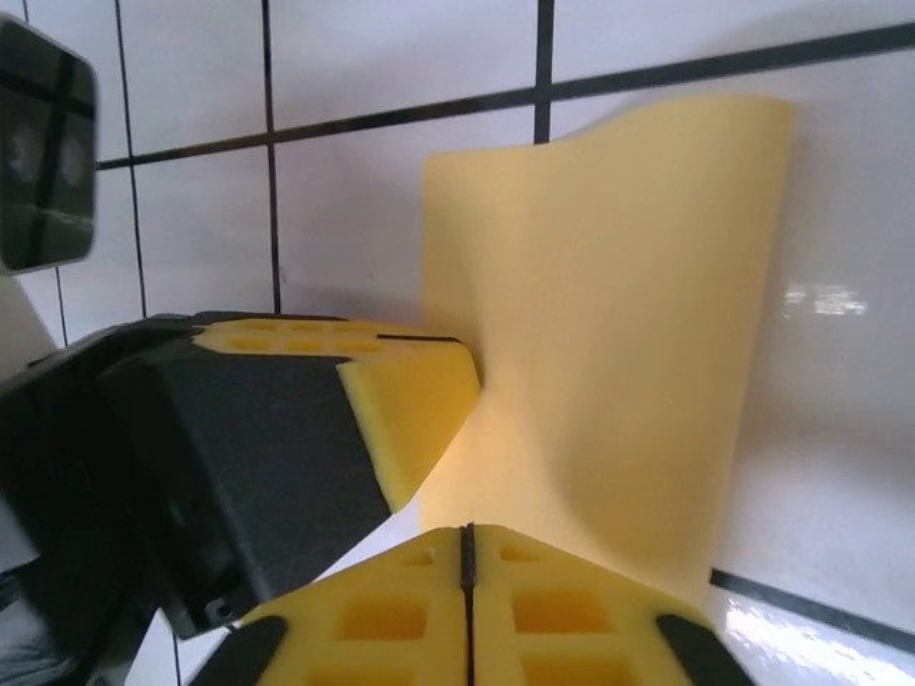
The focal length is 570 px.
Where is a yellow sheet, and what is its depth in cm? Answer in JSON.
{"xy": [595, 260], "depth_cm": 12.3}
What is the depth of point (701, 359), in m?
0.112
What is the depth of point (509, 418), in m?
0.142
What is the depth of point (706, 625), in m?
0.062
